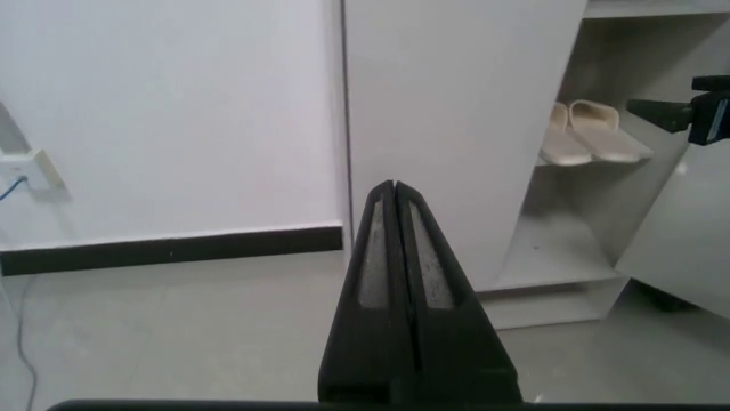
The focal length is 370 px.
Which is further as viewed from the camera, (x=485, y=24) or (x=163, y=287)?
(x=163, y=287)

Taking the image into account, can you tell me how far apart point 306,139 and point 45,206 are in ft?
1.448

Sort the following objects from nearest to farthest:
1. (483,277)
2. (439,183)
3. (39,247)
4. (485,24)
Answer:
(485,24) < (439,183) < (483,277) < (39,247)

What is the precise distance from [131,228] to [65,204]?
102 millimetres

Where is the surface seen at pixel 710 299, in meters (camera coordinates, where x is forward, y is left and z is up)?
(0.463, -0.442, -0.114)

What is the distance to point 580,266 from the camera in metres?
0.555

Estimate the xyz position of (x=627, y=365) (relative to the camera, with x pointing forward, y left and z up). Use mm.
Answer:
(571, -416, -244)

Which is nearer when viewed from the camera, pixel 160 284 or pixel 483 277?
pixel 483 277

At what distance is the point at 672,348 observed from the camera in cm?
59.2

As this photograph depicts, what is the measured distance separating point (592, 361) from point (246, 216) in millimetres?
613

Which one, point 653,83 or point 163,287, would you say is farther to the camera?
point 163,287

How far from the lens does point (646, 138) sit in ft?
1.533

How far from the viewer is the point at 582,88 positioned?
57.3 centimetres

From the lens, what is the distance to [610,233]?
549 millimetres

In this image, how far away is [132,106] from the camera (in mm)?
527

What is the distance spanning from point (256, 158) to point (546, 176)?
0.516m

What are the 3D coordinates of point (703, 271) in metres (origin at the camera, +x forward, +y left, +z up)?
(0.451, -0.421, -0.076)

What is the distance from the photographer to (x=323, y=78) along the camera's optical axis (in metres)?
0.530

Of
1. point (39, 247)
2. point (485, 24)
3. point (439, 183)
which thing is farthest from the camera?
point (39, 247)

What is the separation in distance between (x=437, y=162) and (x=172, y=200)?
0.461m

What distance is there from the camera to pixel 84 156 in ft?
1.838

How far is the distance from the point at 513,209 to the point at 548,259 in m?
0.186

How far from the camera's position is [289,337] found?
59.1 cm
